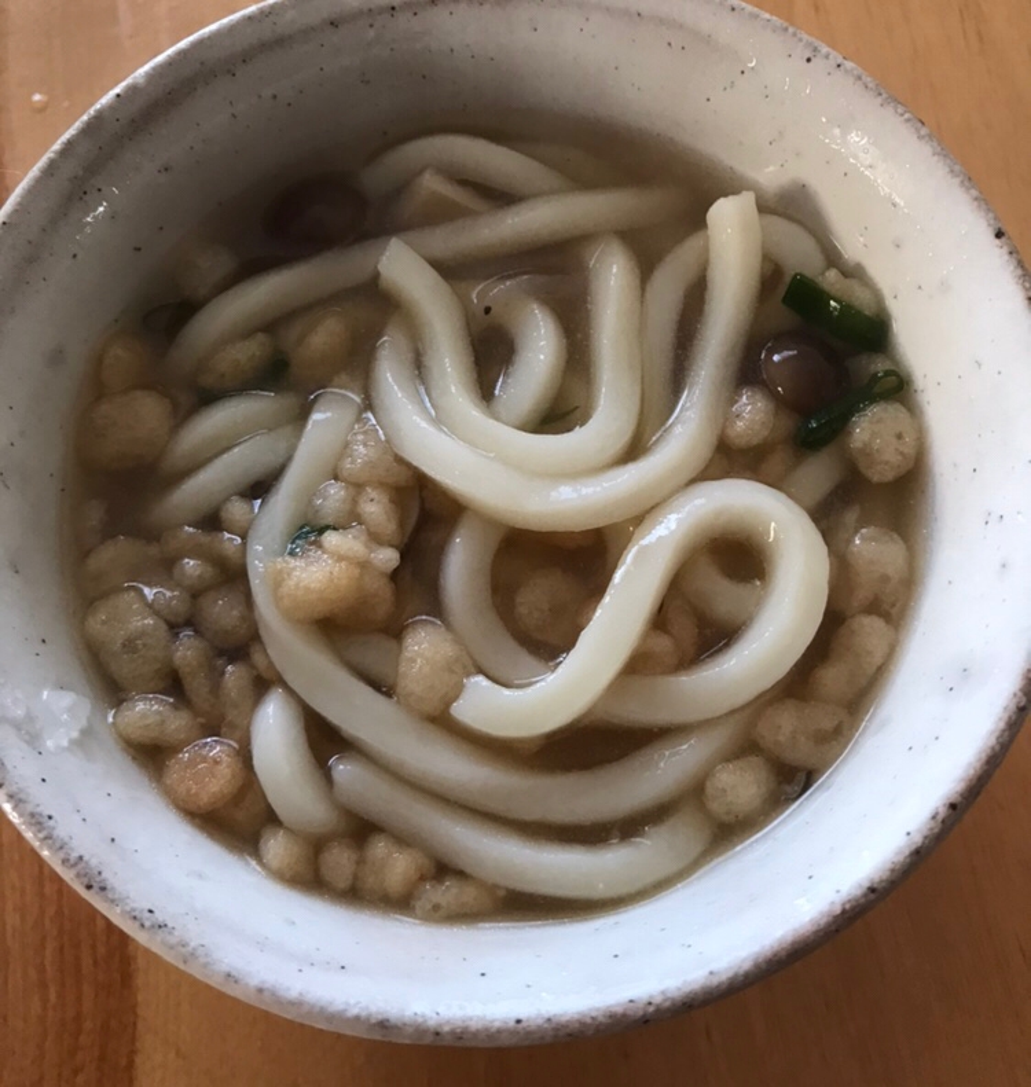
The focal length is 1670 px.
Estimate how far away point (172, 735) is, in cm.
20.5
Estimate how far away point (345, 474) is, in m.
0.217
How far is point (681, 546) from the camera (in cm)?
21.0
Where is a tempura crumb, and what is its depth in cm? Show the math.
Location: (129, 642)
Opposite edges: (105, 597), (158, 690)
Span in the image = sqrt((158 - 105)^2 + (690 - 597)^2) = 107 px
Actual span ≈ 1.3 cm
Depth = focal length * actual span / span in the image = 1670 * 1.3 / 107 = 20.3 cm
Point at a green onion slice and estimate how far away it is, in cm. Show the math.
Location: (835, 315)
Opposite edges: (788, 287), (884, 344)
Span in the image = sqrt((884 - 788)^2 + (344 - 287)^2) = 112 px
Actual span ≈ 1.5 cm
Depth = focal length * actual span / span in the image = 1670 * 1.5 / 112 = 22.4 cm
